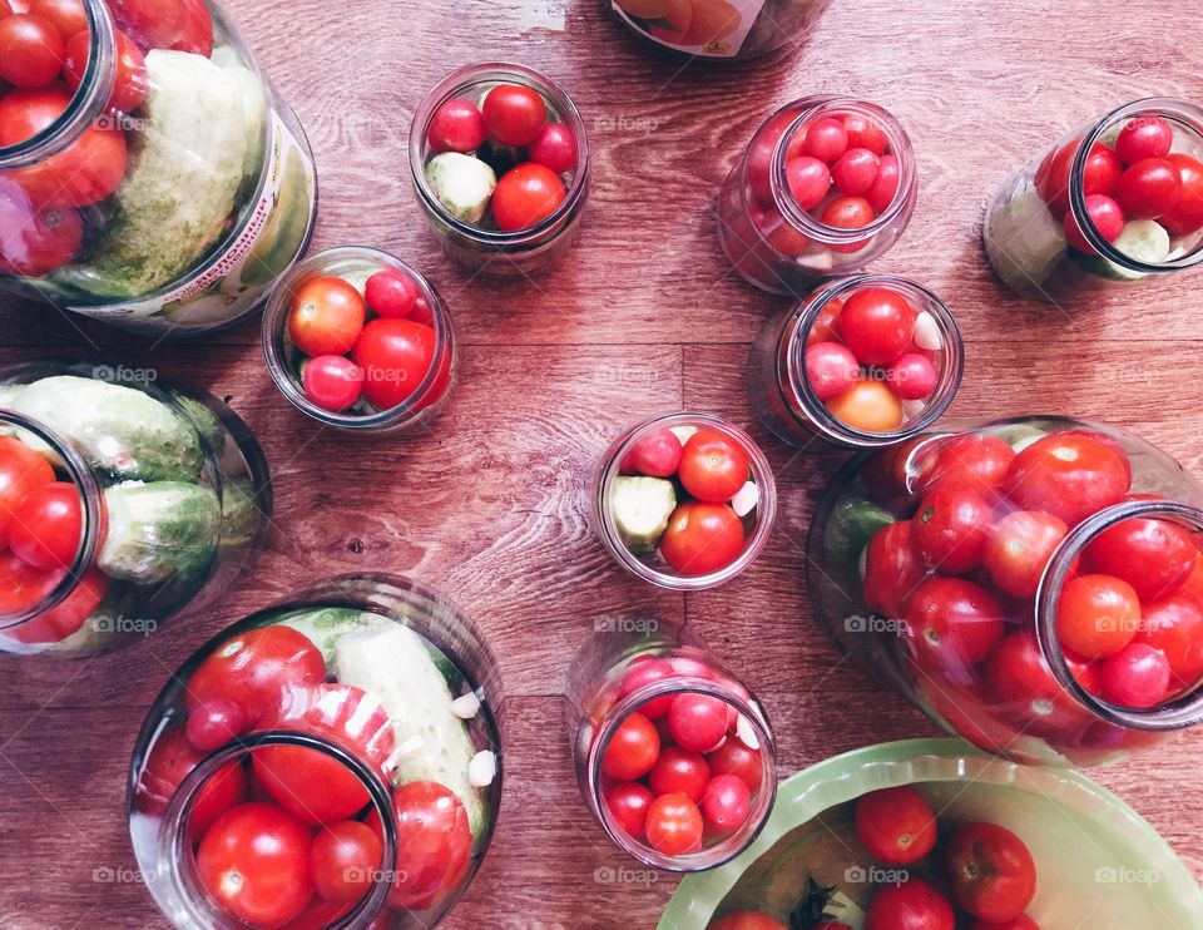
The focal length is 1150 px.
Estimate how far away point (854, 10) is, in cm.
60.3
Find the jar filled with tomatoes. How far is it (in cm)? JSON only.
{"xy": [669, 745], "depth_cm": 53.2}
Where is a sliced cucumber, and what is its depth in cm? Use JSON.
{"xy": [642, 510], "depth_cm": 54.5}
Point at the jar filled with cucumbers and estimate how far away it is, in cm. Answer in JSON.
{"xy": [684, 500], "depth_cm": 55.5}
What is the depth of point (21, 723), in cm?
58.4
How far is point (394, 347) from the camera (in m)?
0.54
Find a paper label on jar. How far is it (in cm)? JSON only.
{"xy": [241, 256], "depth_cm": 51.5}
